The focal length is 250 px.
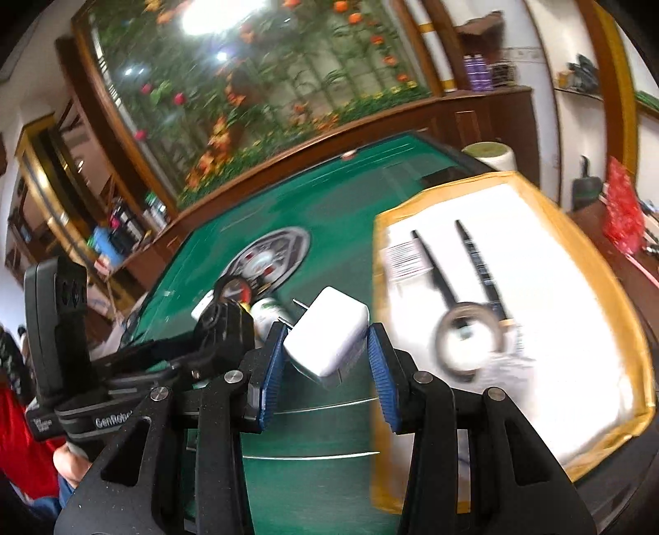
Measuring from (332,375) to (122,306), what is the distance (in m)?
2.616

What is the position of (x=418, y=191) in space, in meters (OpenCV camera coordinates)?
(0.151, -0.128, 0.386)

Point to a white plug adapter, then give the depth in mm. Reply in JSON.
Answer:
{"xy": [327, 337], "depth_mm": 104}

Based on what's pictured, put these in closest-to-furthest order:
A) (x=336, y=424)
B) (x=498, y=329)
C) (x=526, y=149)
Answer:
(x=498, y=329) → (x=336, y=424) → (x=526, y=149)

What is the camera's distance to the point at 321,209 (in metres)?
0.487

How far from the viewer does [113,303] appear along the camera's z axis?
5.637 feet

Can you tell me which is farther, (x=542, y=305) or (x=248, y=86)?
(x=248, y=86)

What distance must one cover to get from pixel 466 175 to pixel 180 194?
1676mm

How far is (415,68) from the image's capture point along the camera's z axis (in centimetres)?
103.0

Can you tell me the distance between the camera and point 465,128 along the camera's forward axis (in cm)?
111.9

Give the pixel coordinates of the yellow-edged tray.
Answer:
(634, 321)

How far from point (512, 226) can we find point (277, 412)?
0.301 m

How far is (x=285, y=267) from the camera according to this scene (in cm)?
38.5

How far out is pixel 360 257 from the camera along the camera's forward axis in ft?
1.075

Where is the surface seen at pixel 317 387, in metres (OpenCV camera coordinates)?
(-0.008, 0.107, 0.214)

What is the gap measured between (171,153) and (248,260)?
138.0 cm

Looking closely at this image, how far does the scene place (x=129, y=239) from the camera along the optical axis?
4.983ft

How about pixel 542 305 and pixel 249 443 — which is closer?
pixel 542 305

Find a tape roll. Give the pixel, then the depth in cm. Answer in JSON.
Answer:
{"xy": [467, 341], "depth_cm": 17.3}

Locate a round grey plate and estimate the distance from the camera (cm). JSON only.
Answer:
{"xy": [271, 255], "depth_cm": 43.4}

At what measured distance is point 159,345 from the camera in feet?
0.553

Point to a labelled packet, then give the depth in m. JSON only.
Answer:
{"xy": [401, 259], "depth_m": 0.227}
